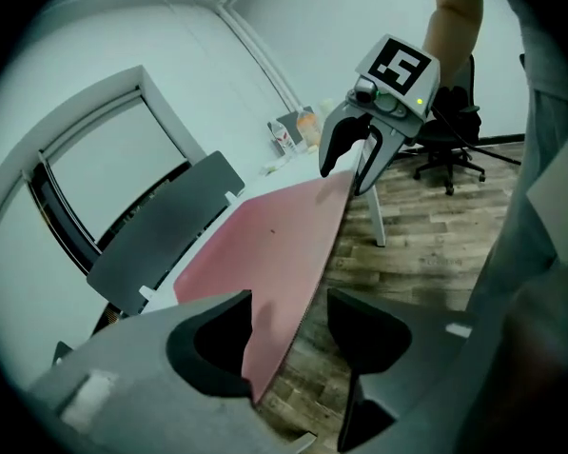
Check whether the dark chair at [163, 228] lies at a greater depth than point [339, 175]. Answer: yes
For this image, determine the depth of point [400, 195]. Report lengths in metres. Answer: 1.047 m
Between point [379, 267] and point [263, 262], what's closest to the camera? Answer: point [263, 262]
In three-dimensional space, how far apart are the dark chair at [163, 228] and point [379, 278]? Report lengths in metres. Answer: 1.108 m
